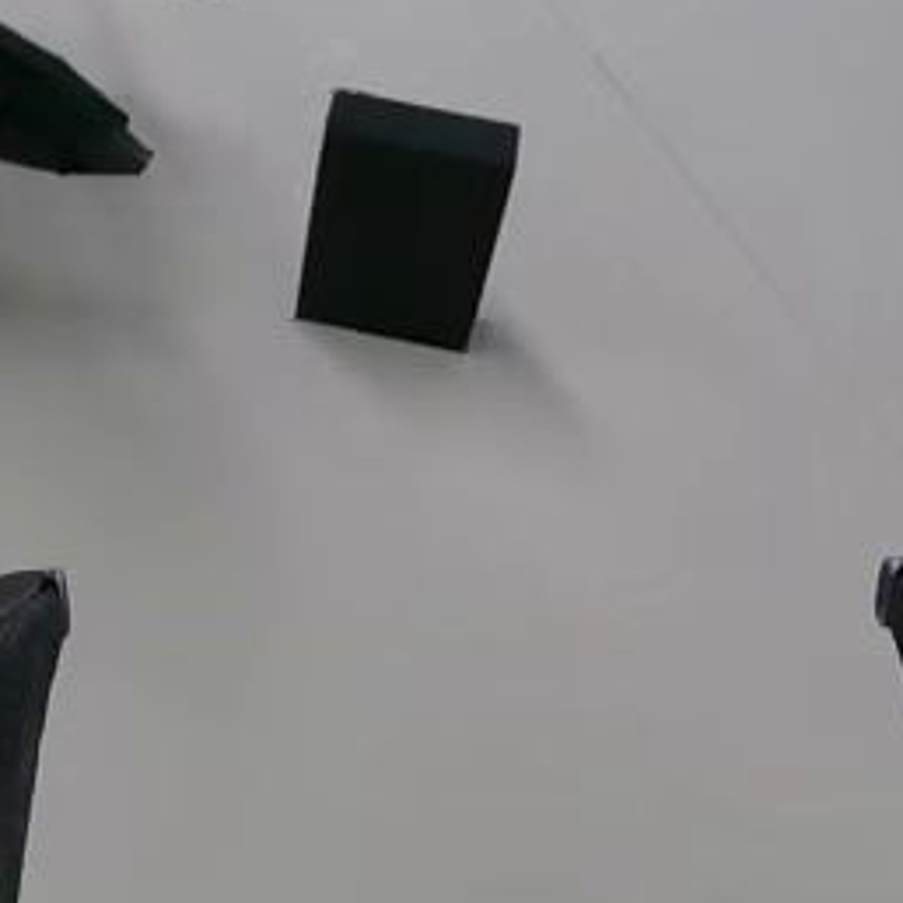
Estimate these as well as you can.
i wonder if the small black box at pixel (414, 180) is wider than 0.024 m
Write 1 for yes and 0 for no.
1

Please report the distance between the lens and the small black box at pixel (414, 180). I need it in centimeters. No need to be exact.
30 cm.

